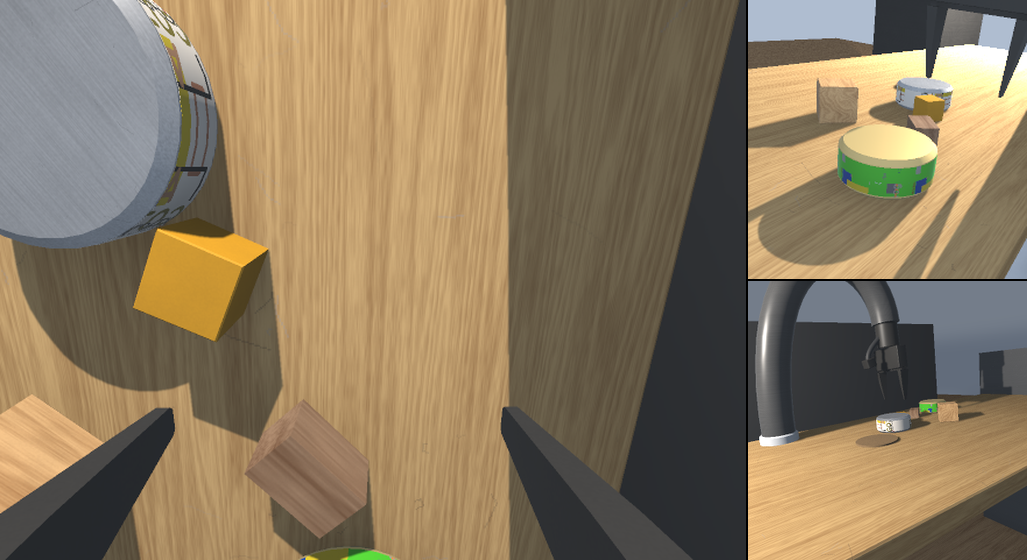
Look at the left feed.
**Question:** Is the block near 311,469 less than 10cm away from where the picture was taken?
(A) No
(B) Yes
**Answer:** (A)

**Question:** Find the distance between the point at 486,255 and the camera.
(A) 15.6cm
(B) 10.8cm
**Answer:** (A)

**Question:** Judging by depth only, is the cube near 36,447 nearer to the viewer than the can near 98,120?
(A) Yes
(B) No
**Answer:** (B)

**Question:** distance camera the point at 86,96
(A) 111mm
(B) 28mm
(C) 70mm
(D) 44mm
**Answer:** (A)

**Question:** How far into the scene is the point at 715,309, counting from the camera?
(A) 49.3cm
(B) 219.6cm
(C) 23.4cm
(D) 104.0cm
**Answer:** (A)

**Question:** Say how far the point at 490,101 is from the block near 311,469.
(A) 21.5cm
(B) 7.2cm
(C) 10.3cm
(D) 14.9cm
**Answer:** (D)

